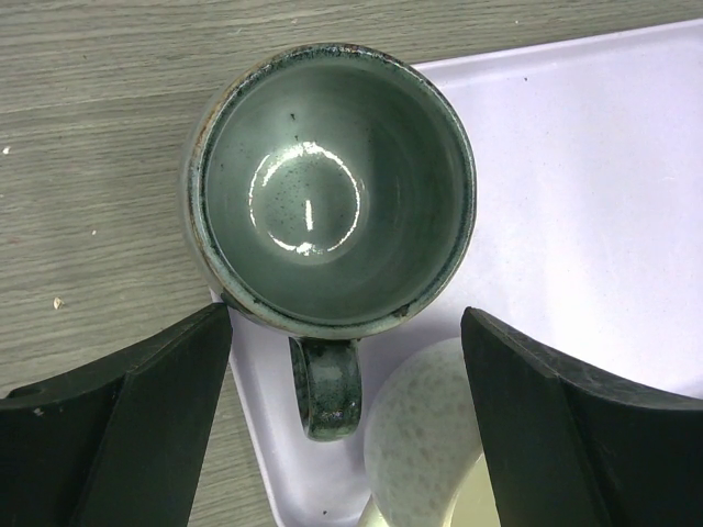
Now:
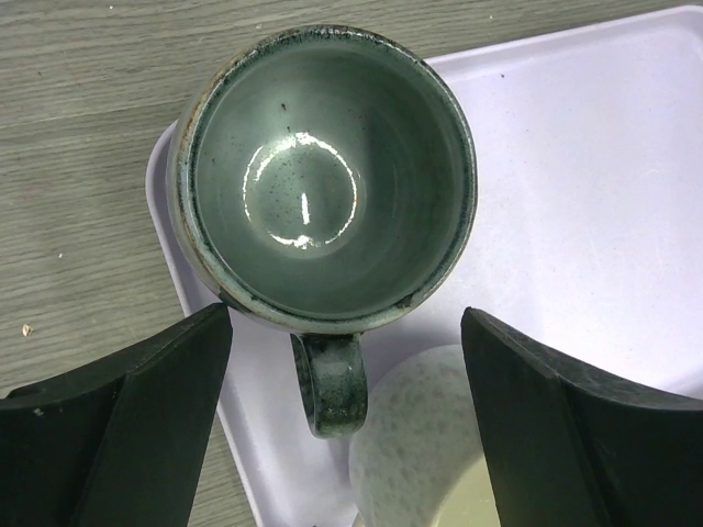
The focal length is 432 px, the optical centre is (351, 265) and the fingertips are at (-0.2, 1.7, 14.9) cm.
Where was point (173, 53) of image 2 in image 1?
[211, 42]
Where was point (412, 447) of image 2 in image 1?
[431, 428]
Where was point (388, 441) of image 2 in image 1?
[407, 423]
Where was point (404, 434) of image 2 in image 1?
[424, 416]
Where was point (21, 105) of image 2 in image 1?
[65, 86]
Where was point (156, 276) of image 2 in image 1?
[184, 257]
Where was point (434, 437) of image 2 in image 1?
[454, 419]
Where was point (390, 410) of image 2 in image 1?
[409, 394]
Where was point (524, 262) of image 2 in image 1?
[539, 262]
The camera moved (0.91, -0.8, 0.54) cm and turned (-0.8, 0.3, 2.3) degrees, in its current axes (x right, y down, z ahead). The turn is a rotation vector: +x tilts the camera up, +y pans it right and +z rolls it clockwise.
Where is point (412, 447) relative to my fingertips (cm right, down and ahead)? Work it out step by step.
Match in image 1: (431, 428)
Lens distortion: small
With the camera's turn undone = (431, 428) rotated by (0.8, -0.3, -2.3) degrees = (435, 418)
Shift in y = 418 − 447 = -29 px
Pixels from centre = 418 − 265 = 153 px
Depth = (focal length × move down − pixels from centre × move ahead) ÷ shift = (432 × (-0.8) − 153 × 0.54) ÷ (-29) = (-345.6 − 82.62) ÷ (-29) = -428.22 ÷ (-29) = 14.8 cm
Right of the camera = (x − centre x) × depth ÷ focal length = (412 − 351) × 14.8 ÷ 432 = 2.1 cm
Down from the camera = (y − centre y) × depth ÷ focal length = (447 − 265) × 14.8 ÷ 432 = 6.2 cm
Offset = (right, down, depth) − fingertips = (2.1, 6.2, 14.8) − (-0.2, 1.7, 14.9) = (2.3, 4.5, -0.1) cm
Would closing now pinch that exact spot? no
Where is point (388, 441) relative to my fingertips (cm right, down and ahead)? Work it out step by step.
Match in image 1: (407, 423)
Lens distortion: small
With the camera's turn undone = (407, 423) rotated by (0.8, -0.3, -2.3) degrees = (411, 414)
Shift in y = 414 − 441 = -27 px
Pixels from centre = 414 − 265 = 149 px
Depth = (focal length × move down − pixels from centre × move ahead) ÷ shift = (432 × (-0.8) − 149 × 0.54) ÷ (-27) = (-345.6 − 80.46) ÷ (-27) = -426.06 ÷ (-27) = 15.8 cm
Right of the camera = (x − centre x) × depth ÷ focal length = (388 − 351) × 15.8 ÷ 432 = 1.4 cm
Down from the camera = (y − centre y) × depth ÷ focal length = (441 − 265) × 15.8 ÷ 432 = 6.4 cm
Offset = (right, down, depth) − fingertips = (1.4, 6.4, 15.8) − (-0.2, 1.7, 14.9) = (1.6, 4.7, 0.9) cm
Would closing now pinch that exact spot? no
